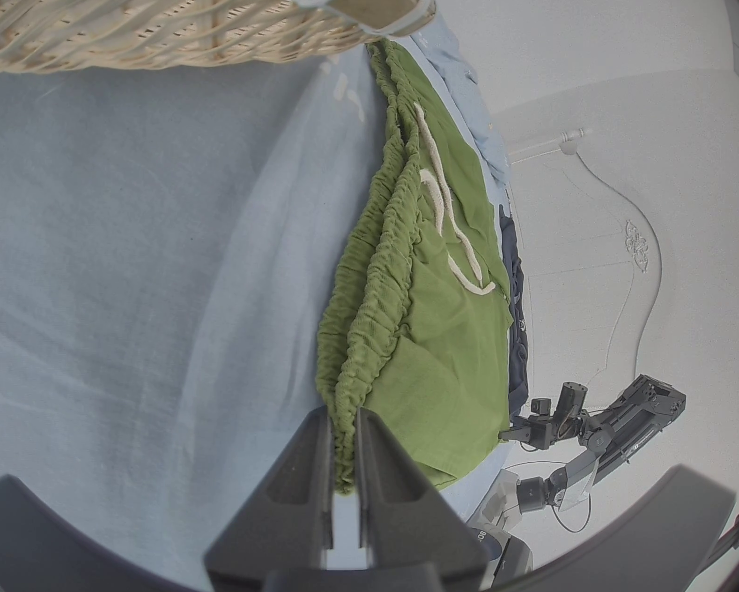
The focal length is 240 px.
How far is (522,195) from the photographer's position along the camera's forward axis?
3.559ft

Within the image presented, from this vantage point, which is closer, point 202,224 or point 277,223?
point 202,224

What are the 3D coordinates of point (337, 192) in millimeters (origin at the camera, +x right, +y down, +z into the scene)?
(-15, -51, 114)

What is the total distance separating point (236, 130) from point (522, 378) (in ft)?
2.29

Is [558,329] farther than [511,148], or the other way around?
[511,148]

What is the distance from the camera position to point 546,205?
3.250 feet

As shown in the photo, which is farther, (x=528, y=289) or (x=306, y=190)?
(x=528, y=289)

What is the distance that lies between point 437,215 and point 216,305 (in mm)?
150

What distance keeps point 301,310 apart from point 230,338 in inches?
1.20

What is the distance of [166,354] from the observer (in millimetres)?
52

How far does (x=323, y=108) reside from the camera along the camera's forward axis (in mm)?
109

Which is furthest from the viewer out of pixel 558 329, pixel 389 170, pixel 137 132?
pixel 558 329

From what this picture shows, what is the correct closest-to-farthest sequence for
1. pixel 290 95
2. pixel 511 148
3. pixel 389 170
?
1. pixel 290 95
2. pixel 389 170
3. pixel 511 148

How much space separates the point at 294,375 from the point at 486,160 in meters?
0.92

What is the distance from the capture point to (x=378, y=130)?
15.2cm

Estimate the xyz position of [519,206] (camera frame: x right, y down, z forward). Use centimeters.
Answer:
(76.3, -43.7, 108.5)

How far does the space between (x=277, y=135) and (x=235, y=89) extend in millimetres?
27

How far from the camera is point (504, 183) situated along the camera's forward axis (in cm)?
83.7

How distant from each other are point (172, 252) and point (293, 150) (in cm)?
6.7

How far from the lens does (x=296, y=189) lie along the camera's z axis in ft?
0.30

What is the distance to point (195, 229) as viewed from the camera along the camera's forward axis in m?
0.06

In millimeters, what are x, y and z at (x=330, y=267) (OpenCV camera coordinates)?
(-17, -12, 106)

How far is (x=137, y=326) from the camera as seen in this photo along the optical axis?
0.152 ft
